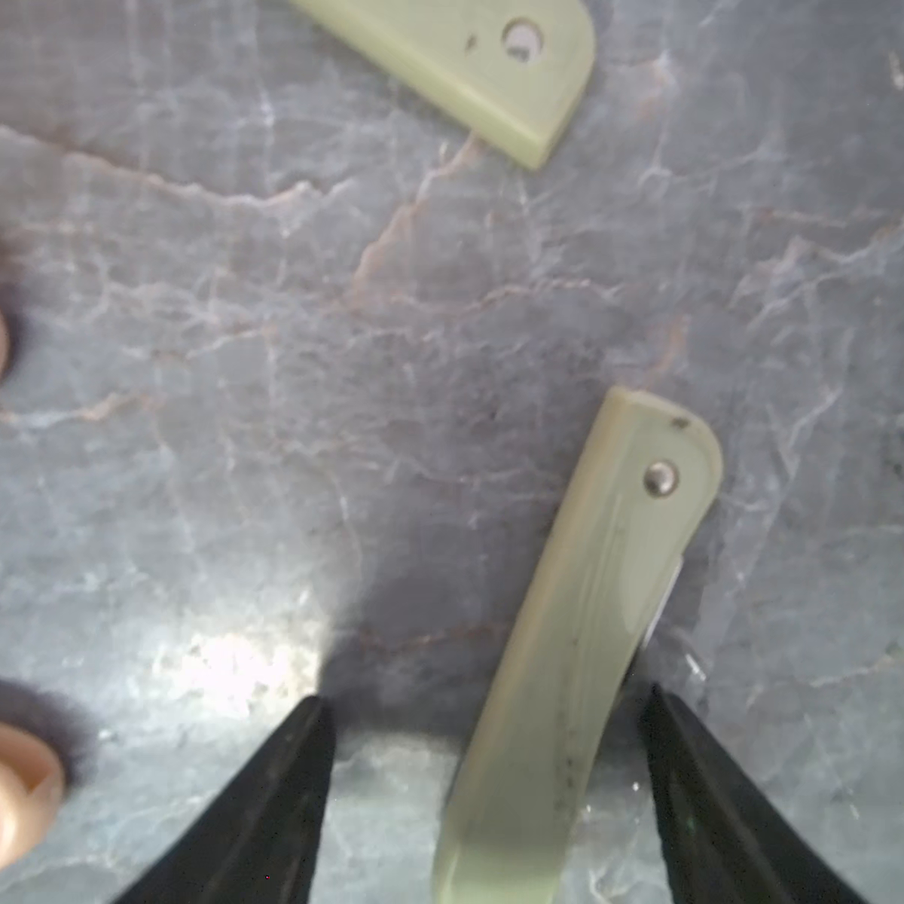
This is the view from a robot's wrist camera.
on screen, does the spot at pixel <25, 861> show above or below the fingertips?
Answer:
below
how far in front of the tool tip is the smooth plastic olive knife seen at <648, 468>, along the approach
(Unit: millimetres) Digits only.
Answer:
7
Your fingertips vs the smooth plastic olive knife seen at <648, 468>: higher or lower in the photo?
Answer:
lower
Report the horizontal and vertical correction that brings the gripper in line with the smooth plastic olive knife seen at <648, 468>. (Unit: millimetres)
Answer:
right: 26, up: 49
